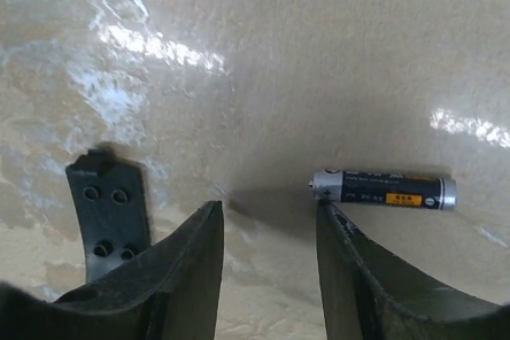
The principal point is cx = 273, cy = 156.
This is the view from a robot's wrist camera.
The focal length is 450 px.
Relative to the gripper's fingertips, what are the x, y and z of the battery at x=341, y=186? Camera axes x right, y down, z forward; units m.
(0.022, -0.009, -0.010)
